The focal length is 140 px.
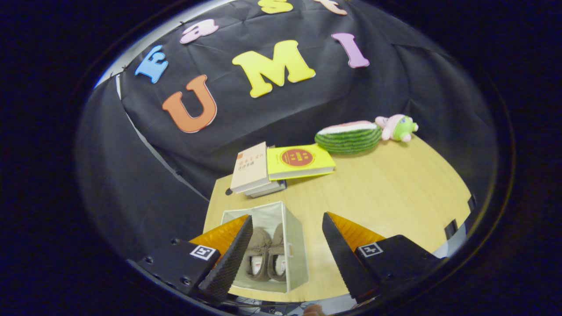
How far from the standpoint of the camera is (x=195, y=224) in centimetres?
81.2

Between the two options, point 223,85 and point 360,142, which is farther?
point 223,85

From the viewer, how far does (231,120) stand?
74.0 centimetres

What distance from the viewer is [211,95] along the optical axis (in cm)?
63.3

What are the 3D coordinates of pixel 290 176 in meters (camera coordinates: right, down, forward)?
(0.017, 0.053, 0.539)

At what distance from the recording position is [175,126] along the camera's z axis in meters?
0.686

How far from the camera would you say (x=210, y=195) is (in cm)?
104.5

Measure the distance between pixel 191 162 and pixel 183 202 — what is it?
0.341m

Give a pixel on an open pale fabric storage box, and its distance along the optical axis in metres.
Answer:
(294,246), 0.289 metres

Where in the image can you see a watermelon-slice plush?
(349,136)

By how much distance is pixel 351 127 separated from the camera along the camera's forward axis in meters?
0.539

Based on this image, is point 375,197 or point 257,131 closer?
point 375,197

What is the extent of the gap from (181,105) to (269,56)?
59.8 cm

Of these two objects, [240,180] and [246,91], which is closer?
[240,180]

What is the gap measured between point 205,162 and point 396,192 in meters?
1.050

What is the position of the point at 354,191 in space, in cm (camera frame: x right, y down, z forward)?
(24.2, 11.1, 45.6)

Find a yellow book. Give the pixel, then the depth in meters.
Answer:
[301, 162], 0.569 meters

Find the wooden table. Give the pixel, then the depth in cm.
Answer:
(386, 197), 37.9 cm

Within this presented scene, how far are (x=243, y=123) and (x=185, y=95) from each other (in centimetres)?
43.2

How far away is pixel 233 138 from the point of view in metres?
0.802

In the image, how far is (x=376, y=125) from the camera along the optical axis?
0.548 m
